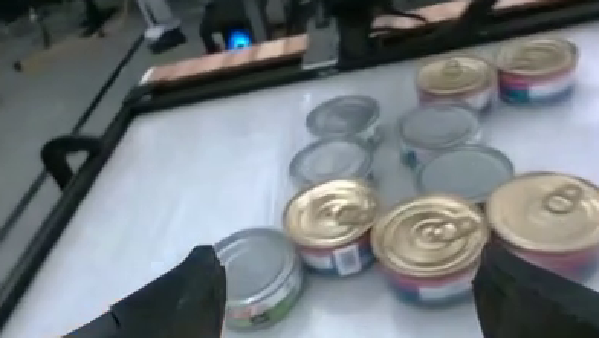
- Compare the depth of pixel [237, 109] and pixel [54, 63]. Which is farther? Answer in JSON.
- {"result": "pixel [54, 63]"}
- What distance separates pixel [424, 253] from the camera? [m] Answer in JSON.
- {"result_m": 0.36}
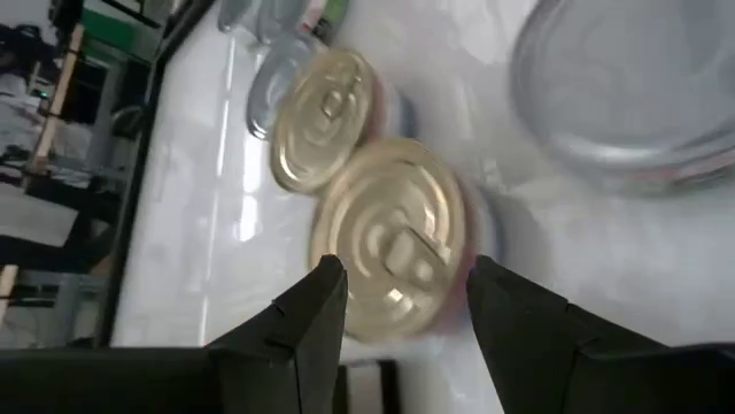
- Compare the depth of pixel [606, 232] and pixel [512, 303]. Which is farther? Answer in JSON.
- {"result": "pixel [606, 232]"}
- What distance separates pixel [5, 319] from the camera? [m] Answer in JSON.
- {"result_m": 2.39}
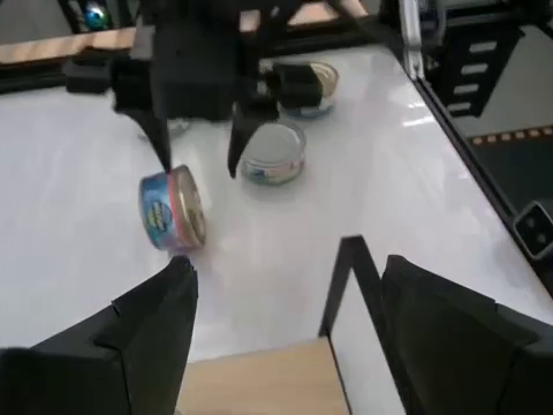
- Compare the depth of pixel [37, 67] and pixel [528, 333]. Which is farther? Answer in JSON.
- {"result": "pixel [37, 67]"}
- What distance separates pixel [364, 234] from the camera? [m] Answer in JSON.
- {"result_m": 0.41}
